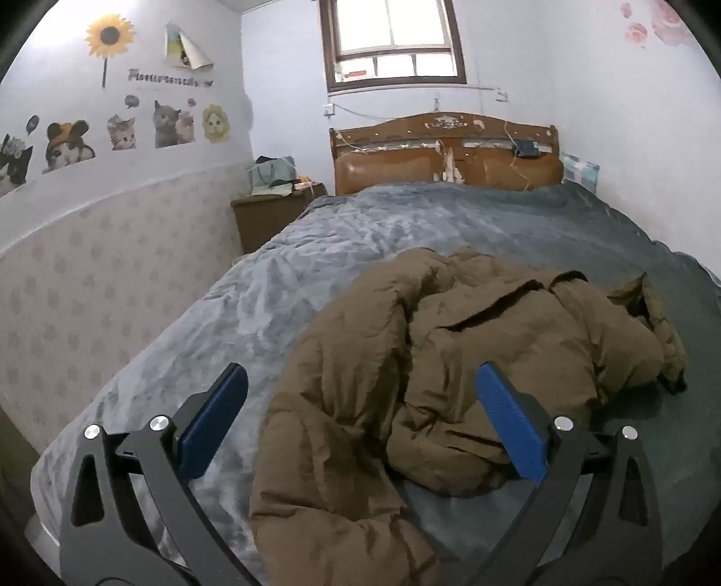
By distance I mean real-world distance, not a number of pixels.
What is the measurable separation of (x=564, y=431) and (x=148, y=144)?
6.103ft

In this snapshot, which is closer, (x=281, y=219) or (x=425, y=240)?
(x=425, y=240)

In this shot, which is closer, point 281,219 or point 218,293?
point 218,293

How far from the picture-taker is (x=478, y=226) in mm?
1108

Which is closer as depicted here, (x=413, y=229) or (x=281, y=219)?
(x=413, y=229)

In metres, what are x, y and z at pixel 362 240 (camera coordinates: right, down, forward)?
(0.014, -0.226, 1.051)

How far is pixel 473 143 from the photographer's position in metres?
1.79

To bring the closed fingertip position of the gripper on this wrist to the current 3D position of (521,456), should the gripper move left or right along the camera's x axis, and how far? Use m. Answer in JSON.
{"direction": "right", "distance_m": 0.058}

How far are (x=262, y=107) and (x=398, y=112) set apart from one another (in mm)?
1248

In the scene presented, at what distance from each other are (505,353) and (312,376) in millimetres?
201

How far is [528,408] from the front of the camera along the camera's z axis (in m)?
0.08

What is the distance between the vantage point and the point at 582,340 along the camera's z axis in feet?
0.71

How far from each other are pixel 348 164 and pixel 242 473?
7.352 ft

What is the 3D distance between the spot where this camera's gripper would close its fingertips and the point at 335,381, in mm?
161

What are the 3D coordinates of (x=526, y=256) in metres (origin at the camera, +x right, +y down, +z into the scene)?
(0.572, -0.147, 0.824)

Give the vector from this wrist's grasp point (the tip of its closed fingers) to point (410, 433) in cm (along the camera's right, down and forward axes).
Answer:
(5.5, 10.8, 14.0)

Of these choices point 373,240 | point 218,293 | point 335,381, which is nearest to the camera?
point 335,381

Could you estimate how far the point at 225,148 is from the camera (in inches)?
69.55

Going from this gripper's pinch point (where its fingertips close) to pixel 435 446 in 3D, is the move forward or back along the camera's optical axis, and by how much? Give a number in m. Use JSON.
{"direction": "forward", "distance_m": 0.118}

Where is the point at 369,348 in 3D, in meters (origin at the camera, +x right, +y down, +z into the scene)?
(0.012, 0.056, 0.318)

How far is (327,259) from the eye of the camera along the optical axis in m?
0.89

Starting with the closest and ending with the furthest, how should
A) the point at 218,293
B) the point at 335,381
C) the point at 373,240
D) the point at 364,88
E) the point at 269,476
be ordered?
1. the point at 269,476
2. the point at 335,381
3. the point at 218,293
4. the point at 373,240
5. the point at 364,88

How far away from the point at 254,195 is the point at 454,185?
152.8cm

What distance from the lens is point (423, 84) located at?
1704 millimetres

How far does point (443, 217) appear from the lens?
4.135ft

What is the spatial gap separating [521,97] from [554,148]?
0.48m

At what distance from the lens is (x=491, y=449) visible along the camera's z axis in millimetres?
222
